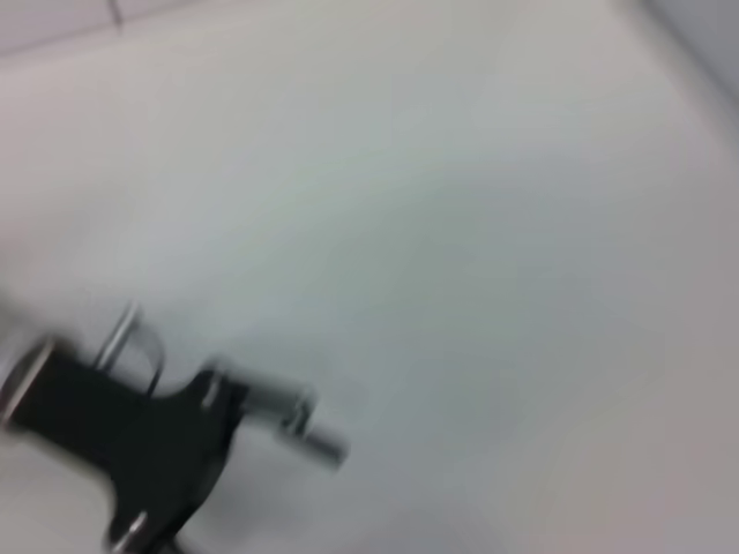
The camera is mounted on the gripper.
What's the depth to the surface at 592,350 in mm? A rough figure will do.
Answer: 434 millimetres
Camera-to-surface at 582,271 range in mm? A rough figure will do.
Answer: 466 millimetres
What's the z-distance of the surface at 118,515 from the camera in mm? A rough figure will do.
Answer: 306 millimetres
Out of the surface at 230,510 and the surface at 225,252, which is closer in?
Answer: the surface at 230,510
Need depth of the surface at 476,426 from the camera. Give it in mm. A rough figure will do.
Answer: 410 millimetres
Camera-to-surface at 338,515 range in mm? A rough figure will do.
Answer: 386 millimetres
